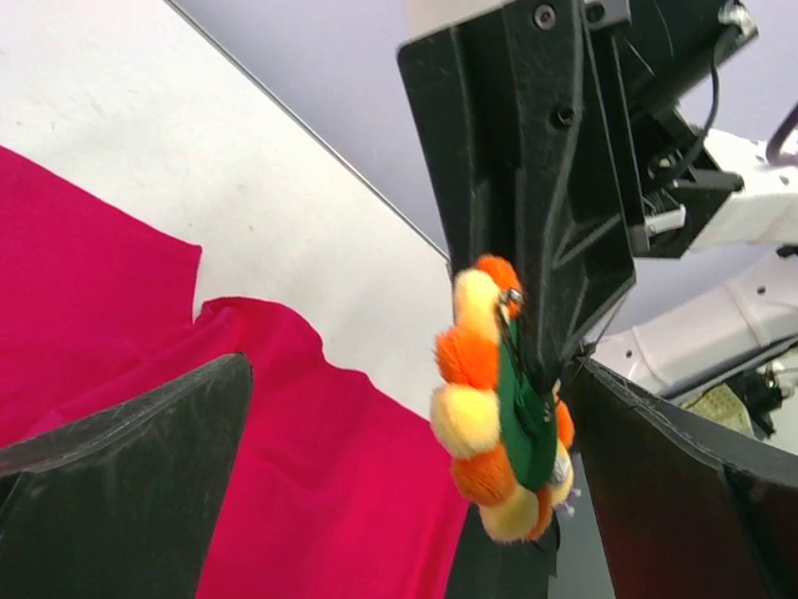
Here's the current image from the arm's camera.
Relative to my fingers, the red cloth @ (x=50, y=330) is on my left.
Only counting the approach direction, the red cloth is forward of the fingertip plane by 12.5cm.
